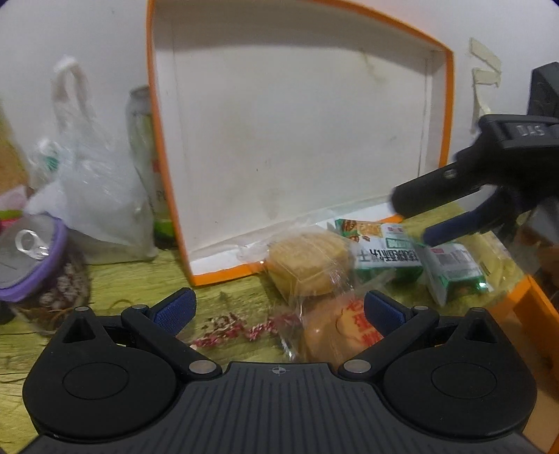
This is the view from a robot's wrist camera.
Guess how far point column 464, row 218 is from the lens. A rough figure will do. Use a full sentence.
In this image, the depth of point column 464, row 218 is roughly 0.19 metres.
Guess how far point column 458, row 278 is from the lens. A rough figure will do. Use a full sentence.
In this image, the depth of point column 458, row 278 is roughly 0.24 metres.
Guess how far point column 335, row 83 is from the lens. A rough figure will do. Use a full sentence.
In this image, the depth of point column 335, row 83 is roughly 0.25 metres.
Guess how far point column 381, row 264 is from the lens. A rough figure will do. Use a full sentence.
In this image, the depth of point column 381, row 264 is roughly 0.25 metres.
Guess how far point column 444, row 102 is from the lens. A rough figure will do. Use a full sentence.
In this image, the depth of point column 444, row 102 is roughly 0.32 metres.
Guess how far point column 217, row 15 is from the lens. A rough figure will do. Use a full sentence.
In this image, the depth of point column 217, row 15 is roughly 0.16 metres.
